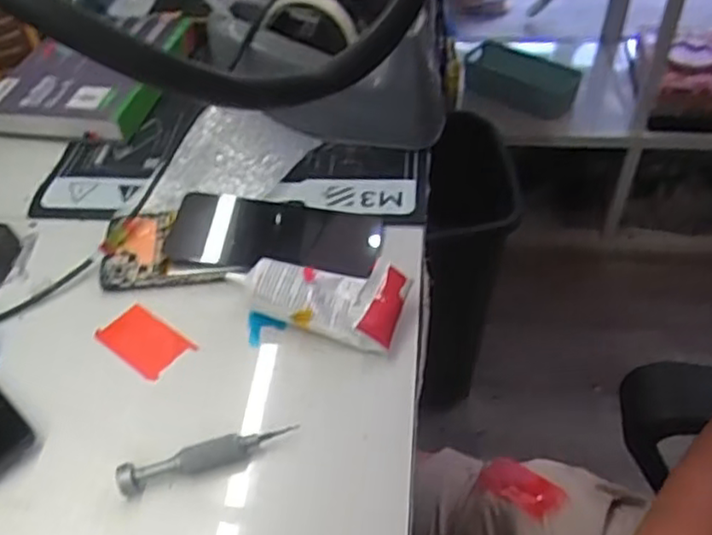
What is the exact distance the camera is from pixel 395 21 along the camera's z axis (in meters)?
0.349

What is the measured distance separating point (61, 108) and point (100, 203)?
0.131 meters

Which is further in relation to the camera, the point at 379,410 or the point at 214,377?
the point at 214,377

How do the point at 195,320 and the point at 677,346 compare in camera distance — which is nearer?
the point at 195,320

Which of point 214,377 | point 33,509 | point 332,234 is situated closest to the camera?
point 33,509

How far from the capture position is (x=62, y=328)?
0.484 meters

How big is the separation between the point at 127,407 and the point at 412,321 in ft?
0.653

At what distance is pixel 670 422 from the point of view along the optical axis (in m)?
0.551

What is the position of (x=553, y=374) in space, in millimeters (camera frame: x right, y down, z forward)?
(383, 208, 1337)

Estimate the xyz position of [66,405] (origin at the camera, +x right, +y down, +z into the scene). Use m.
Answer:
(-0.190, 0.091, 0.436)

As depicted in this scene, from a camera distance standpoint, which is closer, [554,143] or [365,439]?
[365,439]

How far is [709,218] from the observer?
5.366ft

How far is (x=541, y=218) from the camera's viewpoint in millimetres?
1514

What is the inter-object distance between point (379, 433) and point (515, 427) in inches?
35.75

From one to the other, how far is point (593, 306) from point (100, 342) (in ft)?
3.957

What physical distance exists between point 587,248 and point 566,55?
93.6cm

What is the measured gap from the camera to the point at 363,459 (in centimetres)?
39.9

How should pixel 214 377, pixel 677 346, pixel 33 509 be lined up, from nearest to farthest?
pixel 33 509, pixel 214 377, pixel 677 346

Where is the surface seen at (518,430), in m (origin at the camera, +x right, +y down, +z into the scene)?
(0.296, 0.299, 1.252)

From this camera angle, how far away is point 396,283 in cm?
46.6

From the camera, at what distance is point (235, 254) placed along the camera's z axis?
22.96 inches

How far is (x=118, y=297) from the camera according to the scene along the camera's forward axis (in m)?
0.503

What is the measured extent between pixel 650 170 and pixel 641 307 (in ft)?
0.991
